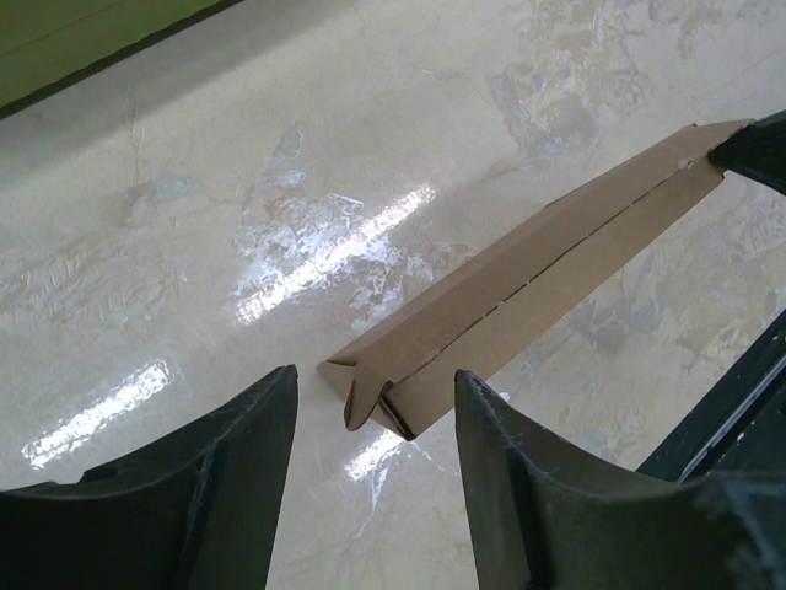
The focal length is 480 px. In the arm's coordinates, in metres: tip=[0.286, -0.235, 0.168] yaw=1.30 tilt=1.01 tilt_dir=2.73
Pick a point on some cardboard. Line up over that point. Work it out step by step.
Cardboard: pixel (470, 322)
Where the gripper would land: (332, 376)
Offset right in the image: about 0.041 m
Offset up in the image: about 0.021 m
Image right, in the arm's axes = (cos(yaw), sin(yaw)) = (cos(1.30), sin(1.30)) = (0.267, 0.964)
Image up, in the arm's axes = (-sin(yaw), cos(yaw)) = (-0.964, 0.267)
Move = offset right * image right + offset up * image up = 0.041 * (0.267, 0.964) + 0.021 * (-0.964, 0.267) = (-0.009, 0.045) m
New position = tip + move = (0.286, -0.235) + (-0.009, 0.045) = (0.277, -0.190) m
Length of the move = sqrt((-0.009)^2 + 0.045^2) = 0.046 m
Lined up already (within 0.02 m)? 0.046 >= 0.02, so no
